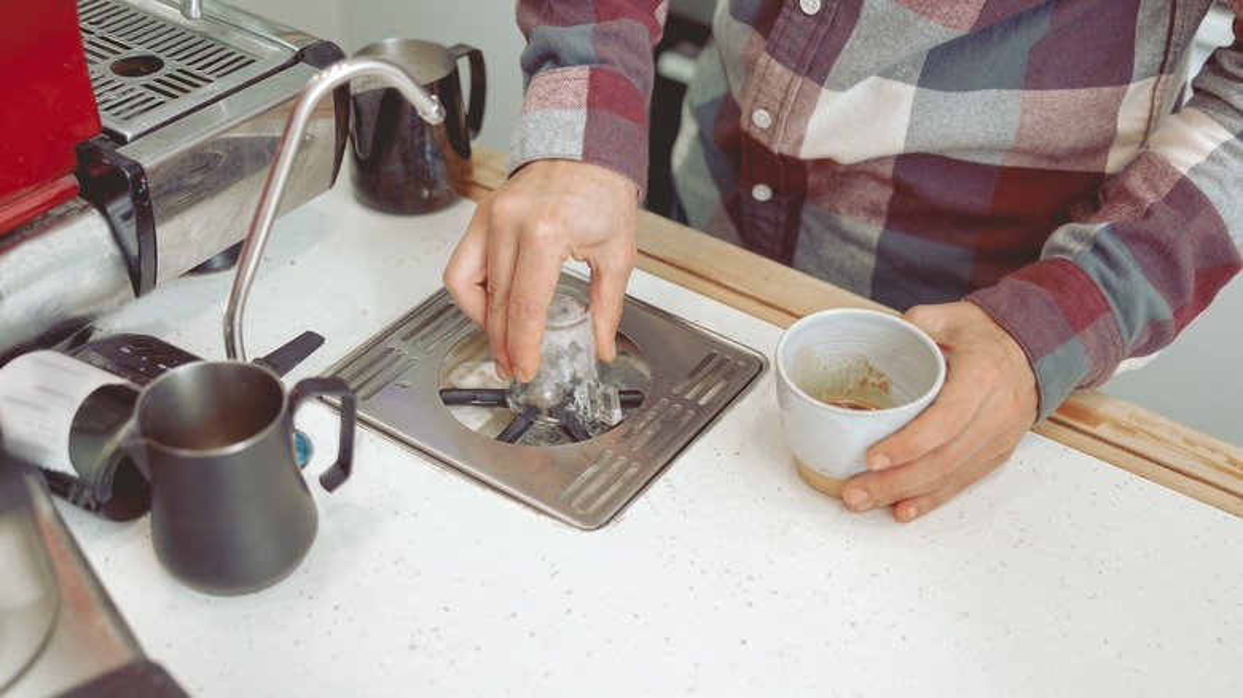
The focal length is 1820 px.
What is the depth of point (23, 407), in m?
0.951
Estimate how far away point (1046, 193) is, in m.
1.170
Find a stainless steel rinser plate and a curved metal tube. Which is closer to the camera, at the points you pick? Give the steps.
Stainless steel rinser plate: pixel (548, 456), depth ≈ 102.4 cm
Curved metal tube: pixel (286, 166), depth ≈ 91.4 cm
Comparison: 91.4 < 102.4
Closer to the camera: curved metal tube
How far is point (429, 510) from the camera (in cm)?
99.0
